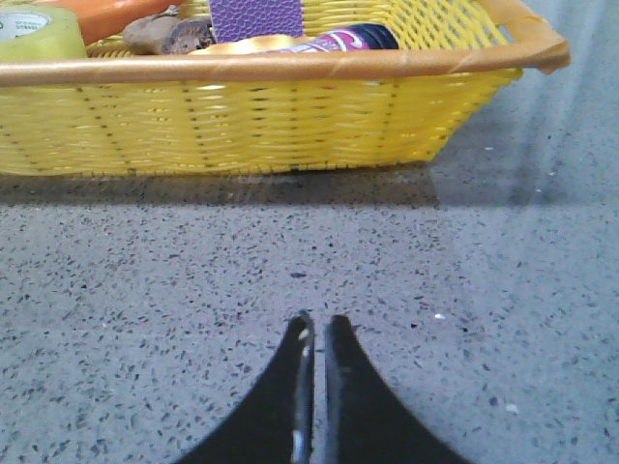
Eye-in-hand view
To centre the orange carrot at pixel column 102, row 18 by trimming the frame, which side should I trim, right or left? Format: JSON
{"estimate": "right"}
Would the orange carrot at pixel column 102, row 18 sit on the right once the photo is rotated through 180 degrees? Format: JSON
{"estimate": "yes"}
